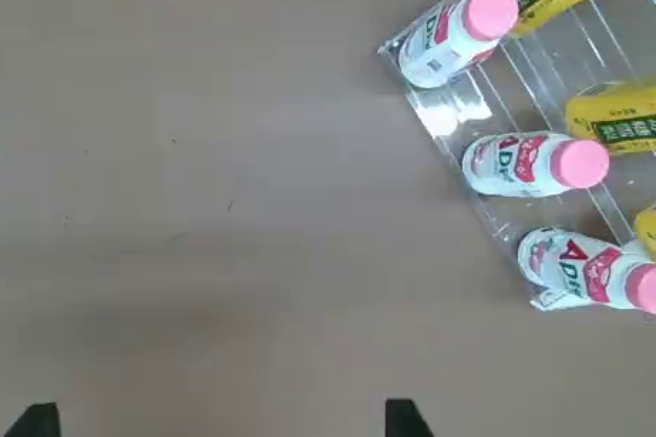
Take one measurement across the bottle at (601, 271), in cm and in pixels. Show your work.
Physical size ≈ 5.4 cm
Endpoints: (593, 301), (610, 244)
Size in pixels = √((610 − 593)² + (301 − 244)²) = 59 px
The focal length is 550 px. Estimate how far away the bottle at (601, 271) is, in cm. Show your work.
Depth = focal length × physical size / size in pixels = 550 × 5.4 / 59 = 50.3 cm
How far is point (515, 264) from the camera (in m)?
0.631
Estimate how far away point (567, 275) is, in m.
0.519
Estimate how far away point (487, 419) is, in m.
0.649
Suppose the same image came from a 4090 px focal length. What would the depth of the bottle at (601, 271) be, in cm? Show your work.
Depth = focal length × physical size / size in pixels = 4090 × 5.4 / 59 = 374.3 cm
